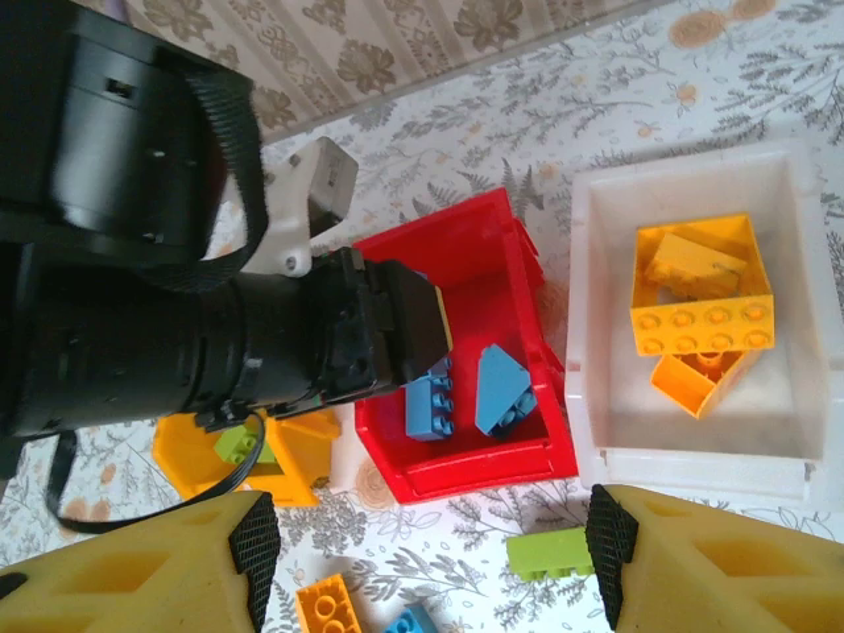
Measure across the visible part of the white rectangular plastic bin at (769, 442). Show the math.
Physical size ≈ 18.2 cm
Opposite edges: (704, 154), (704, 493)
Apparent size = 493 − 154 = 339 px
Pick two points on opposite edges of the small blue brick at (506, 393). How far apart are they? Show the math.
Physical size ≈ 5.1 cm
Opposite edges: (506, 354), (506, 431)
Apparent size = 431 − 354 = 77 px
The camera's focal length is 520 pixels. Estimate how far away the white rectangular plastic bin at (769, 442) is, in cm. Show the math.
Distance from the camera = focal length × physical size / apparent size = 520 × 18.2 / 339 = 27.9 cm
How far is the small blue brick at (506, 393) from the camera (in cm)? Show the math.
Distance from the camera = focal length × physical size / apparent size = 520 × 5.1 / 77 = 34.4 cm
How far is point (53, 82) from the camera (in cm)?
12.0
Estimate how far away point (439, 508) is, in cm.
35.1
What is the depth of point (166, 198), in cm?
13.9
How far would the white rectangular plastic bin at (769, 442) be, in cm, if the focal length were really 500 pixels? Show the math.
Distance from the camera = focal length × physical size / apparent size = 500 × 18.2 / 339 = 26.8 cm
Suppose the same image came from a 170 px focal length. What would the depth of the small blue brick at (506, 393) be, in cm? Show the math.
Distance from the camera = focal length × physical size / apparent size = 170 × 5.1 / 77 = 11.3 cm
